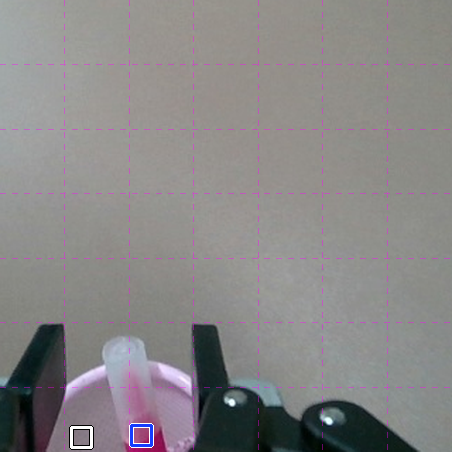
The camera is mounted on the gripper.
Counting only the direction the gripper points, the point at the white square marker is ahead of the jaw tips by 2.1 in.
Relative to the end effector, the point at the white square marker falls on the left.
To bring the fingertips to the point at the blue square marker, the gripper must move 0.2 in right, 1.2 in down and 0.8 in forward.
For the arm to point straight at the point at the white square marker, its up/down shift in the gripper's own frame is 2.0 in down.
